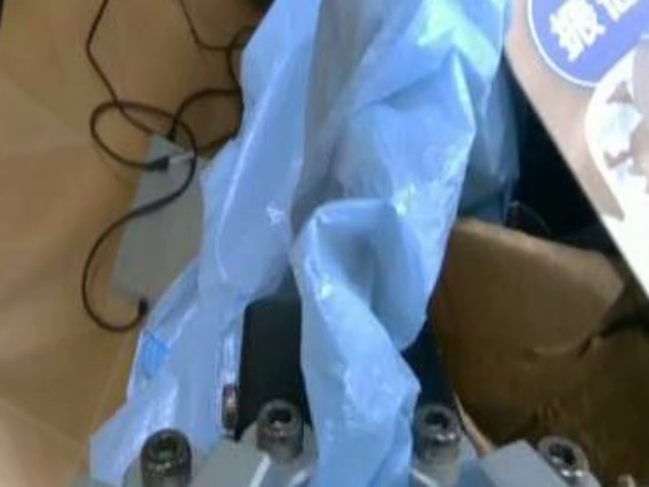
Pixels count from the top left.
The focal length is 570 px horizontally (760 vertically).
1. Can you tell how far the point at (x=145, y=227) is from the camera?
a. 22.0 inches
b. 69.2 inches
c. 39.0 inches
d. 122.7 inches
c
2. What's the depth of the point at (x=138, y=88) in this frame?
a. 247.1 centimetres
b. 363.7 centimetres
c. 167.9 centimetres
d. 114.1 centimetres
d
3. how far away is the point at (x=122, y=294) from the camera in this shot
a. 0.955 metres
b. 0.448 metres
a
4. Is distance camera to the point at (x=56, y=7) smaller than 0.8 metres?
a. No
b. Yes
a
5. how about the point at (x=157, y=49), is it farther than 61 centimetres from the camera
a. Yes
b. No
a
